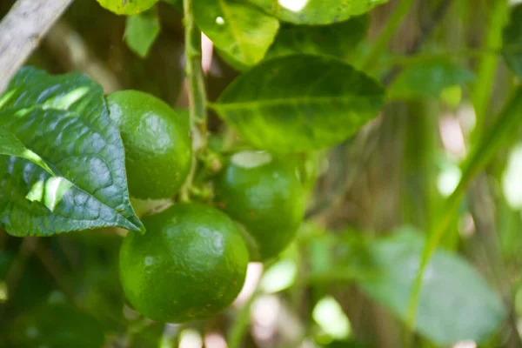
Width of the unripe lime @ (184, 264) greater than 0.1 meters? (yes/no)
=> no
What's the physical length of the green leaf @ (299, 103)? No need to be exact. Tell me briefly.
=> 0.07 meters.
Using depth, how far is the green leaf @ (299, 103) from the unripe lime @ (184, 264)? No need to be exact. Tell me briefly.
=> Looks like 0.08 meters.
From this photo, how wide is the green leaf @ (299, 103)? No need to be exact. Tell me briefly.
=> Just about 0.04 meters.
